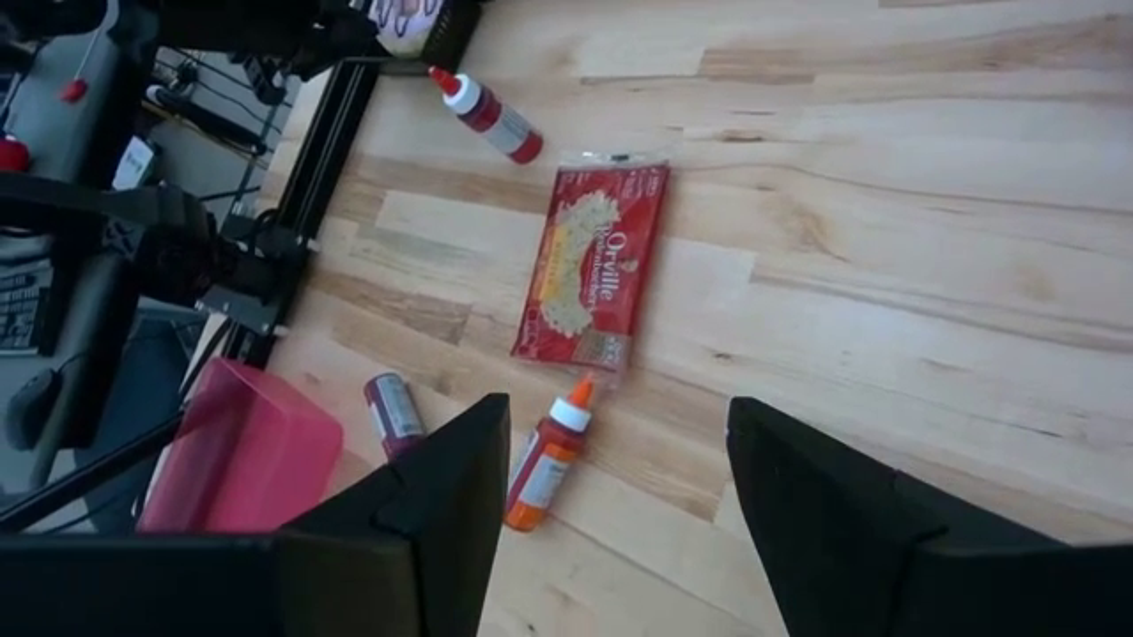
**Question:** which one is shorter in length in real life, the orange-capped bottle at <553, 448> or the popcorn bag at <599, 230>?
**Answer:** the orange-capped bottle

**Question:** Toward the popcorn bag at <599, 230>, does the orange-capped bottle need to move up or down in the image?
**Answer:** up

